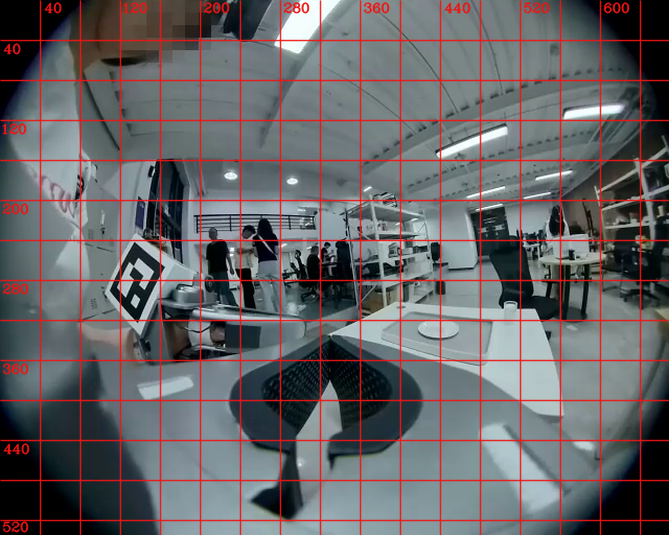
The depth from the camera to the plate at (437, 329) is 0.47 metres.
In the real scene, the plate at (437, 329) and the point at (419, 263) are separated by 2.72 metres, point to point.
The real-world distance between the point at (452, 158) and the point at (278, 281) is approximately 3.94 metres.
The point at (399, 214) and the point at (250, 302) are 3.02 metres apart.
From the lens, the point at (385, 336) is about 0.54 metres away.
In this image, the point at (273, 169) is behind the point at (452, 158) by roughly 3.11 metres.
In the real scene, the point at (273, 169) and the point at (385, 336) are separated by 6.83 metres, point to point.
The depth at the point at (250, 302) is 2.32 metres.
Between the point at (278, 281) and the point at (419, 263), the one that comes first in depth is the point at (278, 281).
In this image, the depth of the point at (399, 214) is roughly 2.75 metres.
